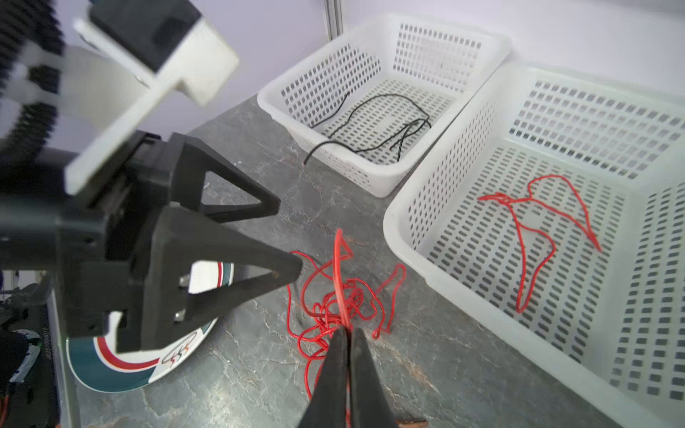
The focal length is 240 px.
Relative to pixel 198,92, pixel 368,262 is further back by 21 cm.
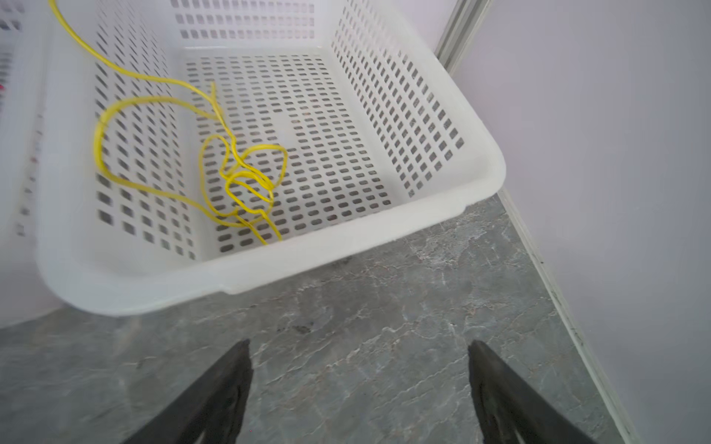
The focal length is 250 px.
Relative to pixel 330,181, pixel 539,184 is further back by 7 cm.
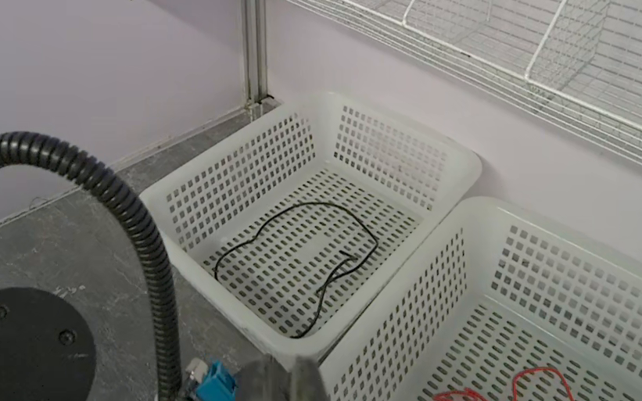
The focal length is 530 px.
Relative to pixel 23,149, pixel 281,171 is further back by 59 cm.
